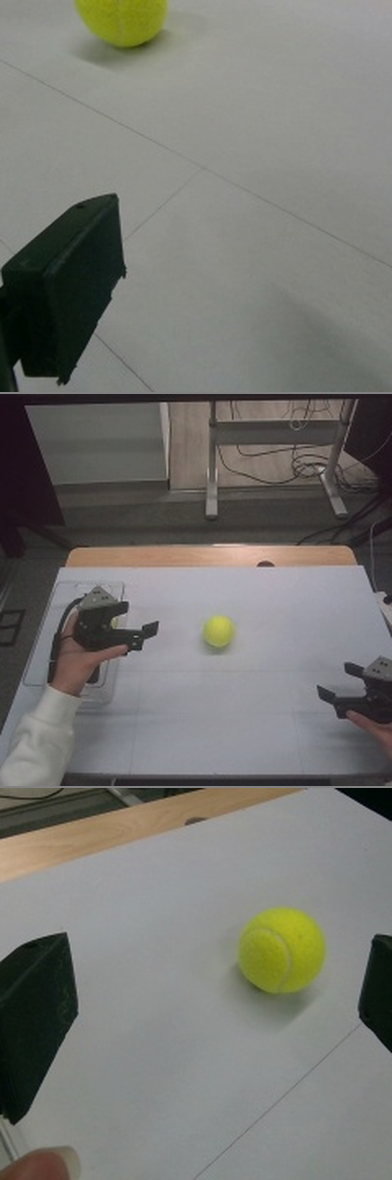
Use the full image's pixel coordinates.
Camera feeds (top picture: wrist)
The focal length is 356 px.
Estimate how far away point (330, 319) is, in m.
0.136
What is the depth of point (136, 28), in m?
0.252
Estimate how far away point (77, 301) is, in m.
0.074
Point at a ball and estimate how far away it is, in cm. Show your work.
Pixel: (123, 19)
Opposite edges: (85, 23), (162, 23)
Size in pixels = 162 - 85 = 77 px
Real size ≈ 5.5 cm
Distance = focal length · real size / size in pixels = 356 · 5.5 / 77 = 25.4 cm
